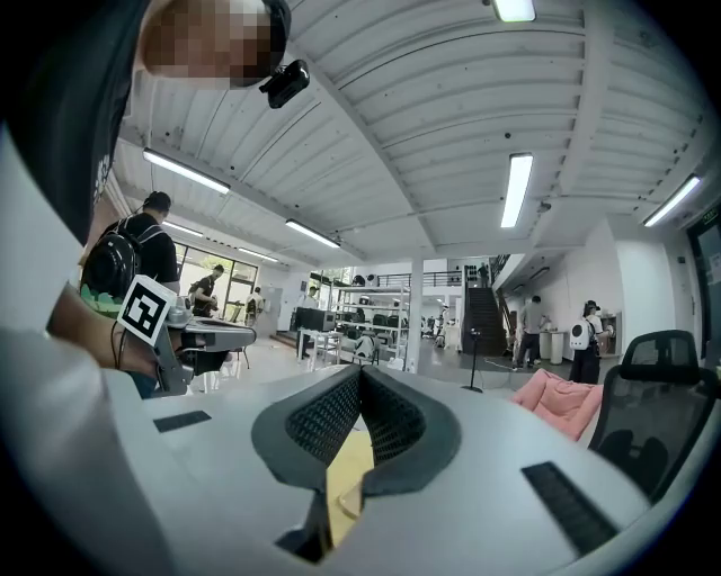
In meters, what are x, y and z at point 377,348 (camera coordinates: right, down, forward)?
(0.300, 1.251, 3.055)

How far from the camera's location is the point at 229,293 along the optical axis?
4.690 m

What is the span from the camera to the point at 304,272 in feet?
17.742

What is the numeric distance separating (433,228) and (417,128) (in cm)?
199.7

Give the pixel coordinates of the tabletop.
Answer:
(348, 466)

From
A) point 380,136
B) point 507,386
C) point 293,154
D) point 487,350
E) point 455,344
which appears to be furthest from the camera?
point 455,344

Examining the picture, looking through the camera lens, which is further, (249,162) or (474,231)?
(474,231)

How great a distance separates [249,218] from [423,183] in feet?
11.332

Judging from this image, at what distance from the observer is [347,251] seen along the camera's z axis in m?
4.142

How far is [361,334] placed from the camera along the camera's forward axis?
3643 mm

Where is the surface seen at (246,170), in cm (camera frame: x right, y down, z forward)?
(-159.2, -153.1, 183.9)

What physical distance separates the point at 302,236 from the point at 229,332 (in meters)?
4.109

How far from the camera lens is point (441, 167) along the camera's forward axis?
5.327 ft

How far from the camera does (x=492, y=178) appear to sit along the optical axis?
61.37 inches

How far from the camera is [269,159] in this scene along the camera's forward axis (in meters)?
1.697

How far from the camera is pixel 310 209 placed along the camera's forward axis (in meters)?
2.822

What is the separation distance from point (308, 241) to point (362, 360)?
3.154 m

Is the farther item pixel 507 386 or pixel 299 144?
pixel 507 386
